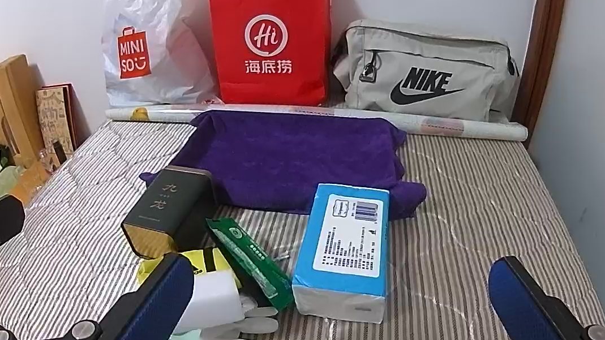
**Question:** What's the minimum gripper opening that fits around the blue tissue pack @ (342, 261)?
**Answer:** 8.9cm

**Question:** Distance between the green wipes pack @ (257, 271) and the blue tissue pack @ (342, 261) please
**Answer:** 9.0cm

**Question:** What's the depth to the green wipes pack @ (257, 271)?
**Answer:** 34.1cm

